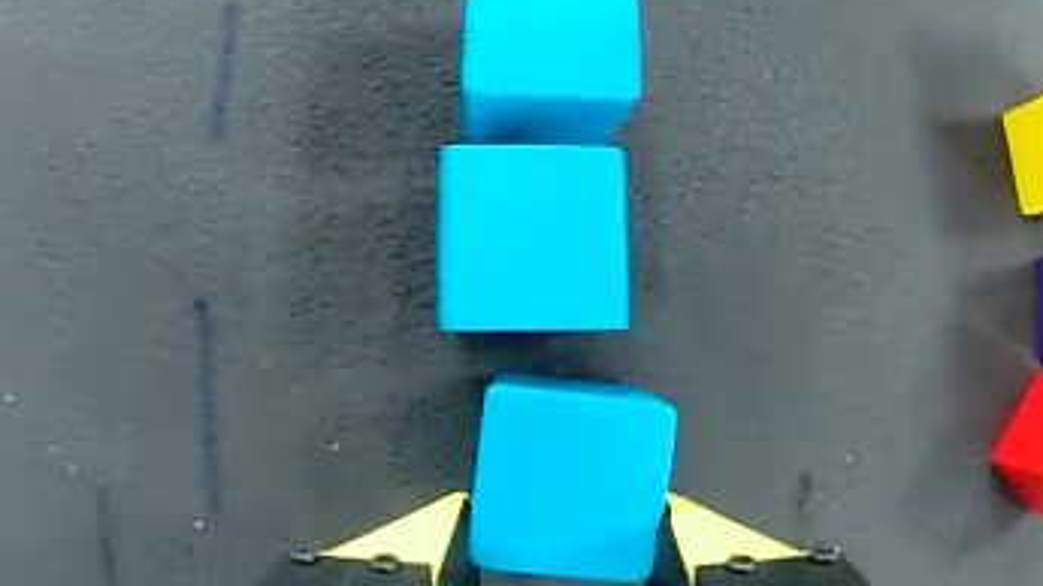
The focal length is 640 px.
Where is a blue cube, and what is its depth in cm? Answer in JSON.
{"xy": [575, 457], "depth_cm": 9.4}
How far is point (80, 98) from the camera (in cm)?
12.3
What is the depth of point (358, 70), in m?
0.131
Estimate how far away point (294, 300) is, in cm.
12.5
